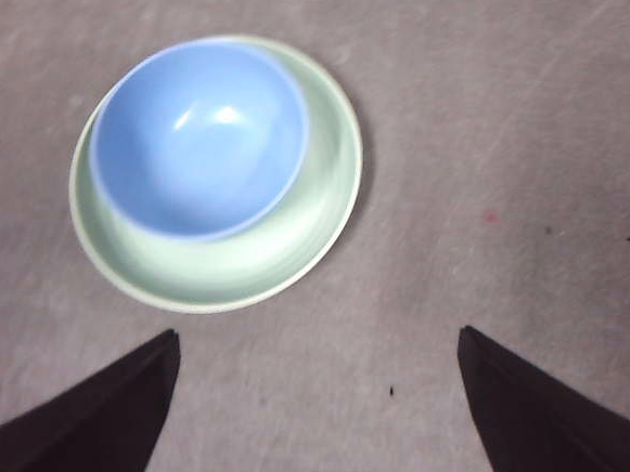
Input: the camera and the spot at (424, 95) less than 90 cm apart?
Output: Yes.
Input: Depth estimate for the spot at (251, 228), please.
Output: I'd say 34.6 cm.
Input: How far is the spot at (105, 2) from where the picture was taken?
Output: Maybe 41.2 cm.
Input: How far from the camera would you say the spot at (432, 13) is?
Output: It's roughly 38.8 cm from the lens.
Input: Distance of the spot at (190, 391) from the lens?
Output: 31.8 cm.
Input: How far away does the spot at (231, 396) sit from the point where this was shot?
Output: That's 31.6 cm.
